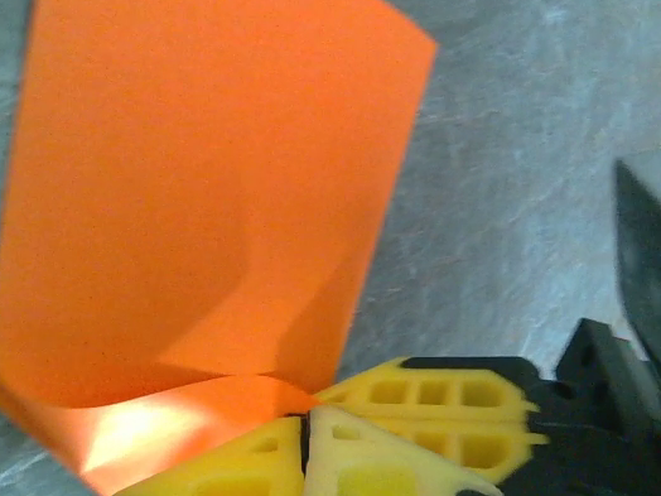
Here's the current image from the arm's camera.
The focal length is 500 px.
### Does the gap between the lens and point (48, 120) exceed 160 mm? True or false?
False

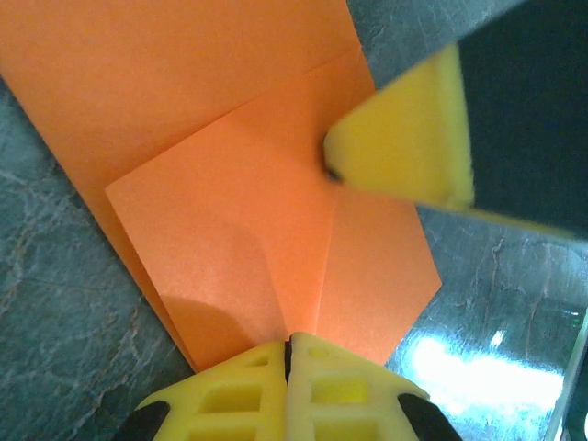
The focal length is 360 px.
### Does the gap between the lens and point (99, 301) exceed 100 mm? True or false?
False

